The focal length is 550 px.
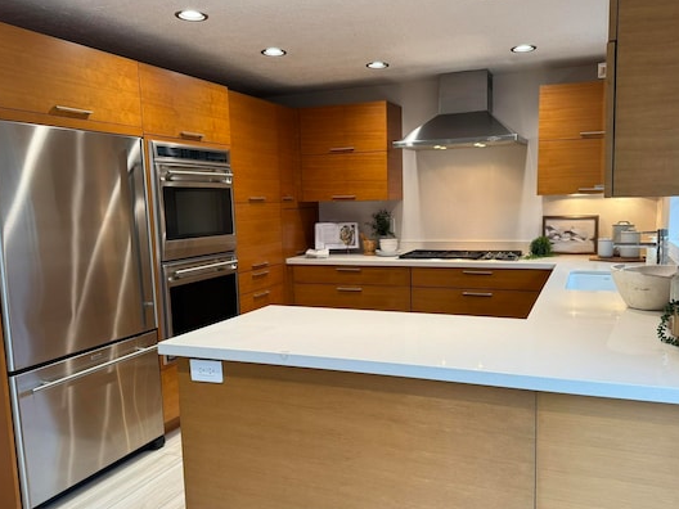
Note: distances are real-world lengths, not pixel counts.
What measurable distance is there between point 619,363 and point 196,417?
4.20 feet

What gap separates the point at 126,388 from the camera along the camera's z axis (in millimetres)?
2874

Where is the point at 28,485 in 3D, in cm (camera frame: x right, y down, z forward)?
(-133, 99, 239)

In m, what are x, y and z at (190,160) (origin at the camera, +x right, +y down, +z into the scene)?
(-0.87, -0.55, 3.30)

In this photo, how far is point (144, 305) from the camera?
9.74 feet

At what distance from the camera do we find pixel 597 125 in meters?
3.73

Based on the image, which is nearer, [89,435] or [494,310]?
[89,435]

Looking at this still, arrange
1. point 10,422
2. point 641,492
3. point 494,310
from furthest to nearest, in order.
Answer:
point 494,310 > point 10,422 > point 641,492

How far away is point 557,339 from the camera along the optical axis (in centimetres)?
164

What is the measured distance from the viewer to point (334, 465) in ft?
5.24

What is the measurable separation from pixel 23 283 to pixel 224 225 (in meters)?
1.43

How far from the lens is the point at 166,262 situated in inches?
123

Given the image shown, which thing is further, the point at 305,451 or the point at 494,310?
the point at 494,310

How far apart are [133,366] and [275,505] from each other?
4.97 ft

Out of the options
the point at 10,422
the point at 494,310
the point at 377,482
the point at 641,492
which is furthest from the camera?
the point at 494,310

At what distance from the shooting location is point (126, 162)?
2.85 meters

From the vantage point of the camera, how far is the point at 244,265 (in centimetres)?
392

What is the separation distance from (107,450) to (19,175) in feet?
4.53

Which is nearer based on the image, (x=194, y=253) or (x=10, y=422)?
(x=10, y=422)

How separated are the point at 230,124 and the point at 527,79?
2258 millimetres

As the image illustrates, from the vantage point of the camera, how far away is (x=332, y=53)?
356 centimetres

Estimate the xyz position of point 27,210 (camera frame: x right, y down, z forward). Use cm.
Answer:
(-129, -18, 236)

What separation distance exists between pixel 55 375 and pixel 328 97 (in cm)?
328
